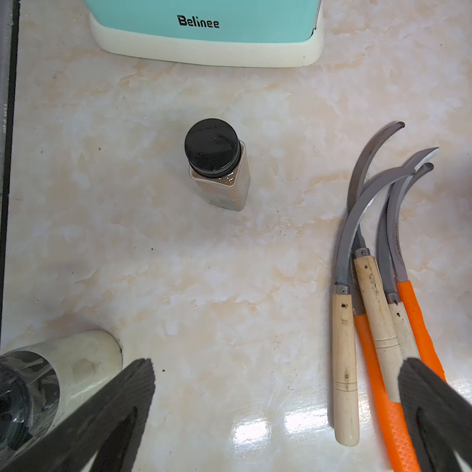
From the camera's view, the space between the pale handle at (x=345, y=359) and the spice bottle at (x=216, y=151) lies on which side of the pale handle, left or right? Left
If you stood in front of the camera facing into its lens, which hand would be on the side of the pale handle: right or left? Left
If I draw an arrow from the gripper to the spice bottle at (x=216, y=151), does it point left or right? Left
